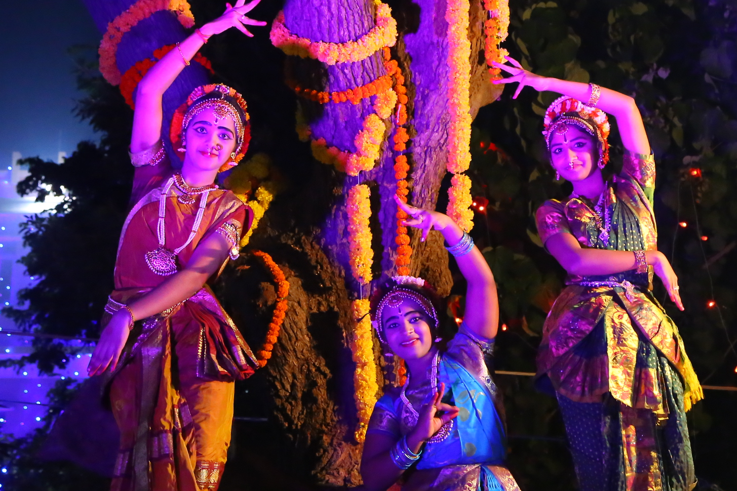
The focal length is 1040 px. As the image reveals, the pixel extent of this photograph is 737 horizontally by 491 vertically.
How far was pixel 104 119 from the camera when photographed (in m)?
7.24

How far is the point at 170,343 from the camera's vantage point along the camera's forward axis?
383cm

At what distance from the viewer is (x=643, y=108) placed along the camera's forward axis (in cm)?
586

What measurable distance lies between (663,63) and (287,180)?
2491 mm

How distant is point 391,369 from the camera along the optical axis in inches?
174

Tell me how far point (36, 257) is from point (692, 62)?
15.0 ft

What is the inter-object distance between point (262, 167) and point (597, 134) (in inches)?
65.4

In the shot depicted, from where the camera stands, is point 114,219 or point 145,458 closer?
point 145,458

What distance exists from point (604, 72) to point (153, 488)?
141 inches

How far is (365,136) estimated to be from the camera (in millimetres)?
4456

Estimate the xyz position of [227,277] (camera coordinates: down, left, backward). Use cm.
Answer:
(14, 63, -471)

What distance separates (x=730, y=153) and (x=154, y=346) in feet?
11.1

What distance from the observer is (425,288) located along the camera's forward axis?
157 inches

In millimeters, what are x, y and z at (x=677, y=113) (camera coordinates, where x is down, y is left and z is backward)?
(-754, -1763, -5833)

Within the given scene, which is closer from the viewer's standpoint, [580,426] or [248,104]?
[580,426]

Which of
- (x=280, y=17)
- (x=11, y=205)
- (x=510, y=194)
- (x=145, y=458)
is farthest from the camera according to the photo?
(x=11, y=205)

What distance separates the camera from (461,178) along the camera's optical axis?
4662 millimetres

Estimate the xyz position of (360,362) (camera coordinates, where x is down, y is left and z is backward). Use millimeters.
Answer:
(507, 31, -4565)

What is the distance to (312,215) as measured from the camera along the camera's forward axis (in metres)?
4.67

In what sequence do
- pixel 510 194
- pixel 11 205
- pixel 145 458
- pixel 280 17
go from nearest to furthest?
1. pixel 145 458
2. pixel 280 17
3. pixel 510 194
4. pixel 11 205

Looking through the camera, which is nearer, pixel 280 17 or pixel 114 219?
pixel 280 17

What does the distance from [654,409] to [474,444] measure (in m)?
0.66

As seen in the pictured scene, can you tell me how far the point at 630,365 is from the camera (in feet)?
12.3
